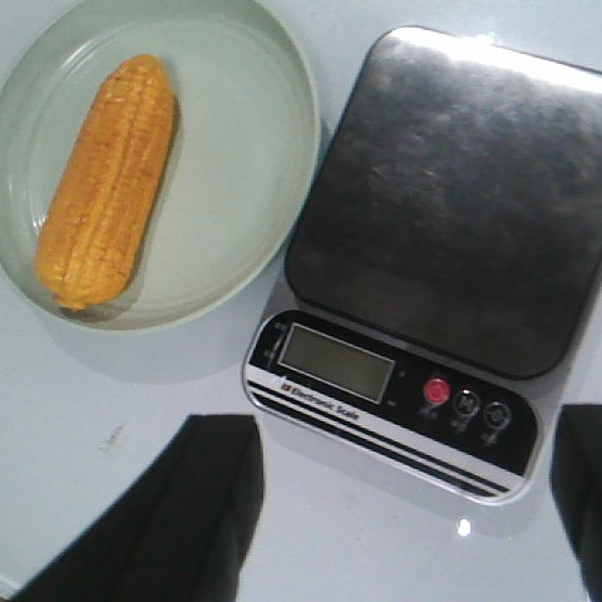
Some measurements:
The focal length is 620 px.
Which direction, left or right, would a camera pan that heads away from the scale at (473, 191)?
left
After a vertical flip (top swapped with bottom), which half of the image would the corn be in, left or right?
left
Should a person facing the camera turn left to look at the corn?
no
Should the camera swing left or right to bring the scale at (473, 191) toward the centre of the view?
right
